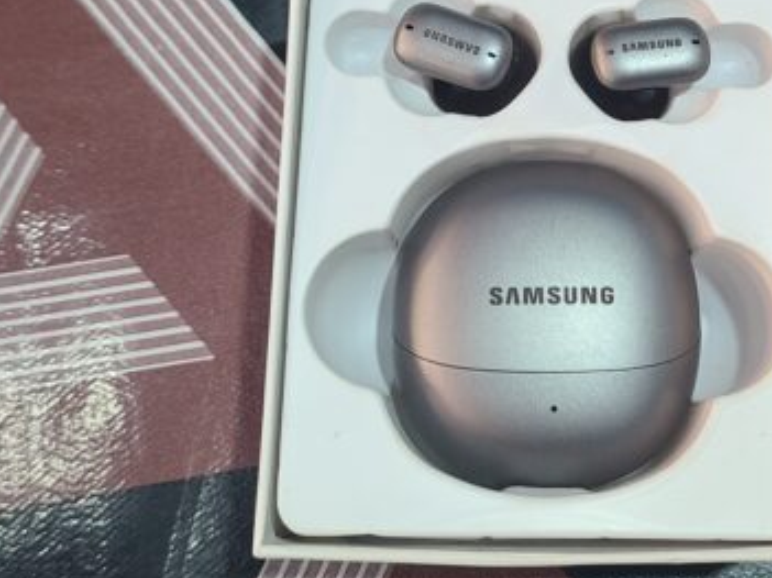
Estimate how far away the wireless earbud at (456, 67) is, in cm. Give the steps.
Edges: (393, 57), (538, 57)
Actual span ≈ 2.7 cm
Span in the image = 538 - 393 = 145 px
Focal length ≈ 1320 px
Distance from the camera = focal length · actual span / span in the image = 1320 · 2.7 / 145 = 24.6 cm
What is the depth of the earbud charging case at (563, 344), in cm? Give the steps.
Edges: (544, 159), (544, 489)
Actual span ≈ 5.9 cm
Span in the image = 489 - 159 = 330 px
Distance from the camera = focal length · actual span / span in the image = 1320 · 5.9 / 330 = 23.6 cm
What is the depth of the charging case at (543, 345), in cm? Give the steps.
Edges: (543, 160), (543, 489)
Actual span ≈ 5.9 cm
Span in the image = 489 - 160 = 329 px
Distance from the camera = focal length · actual span / span in the image = 1320 · 5.9 / 329 = 23.7 cm
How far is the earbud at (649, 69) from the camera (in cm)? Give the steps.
Edges: (571, 66), (709, 66)
Actual span ≈ 2.6 cm
Span in the image = 709 - 571 = 138 px
Distance from the camera = focal length · actual span / span in the image = 1320 · 2.6 / 138 = 24.9 cm
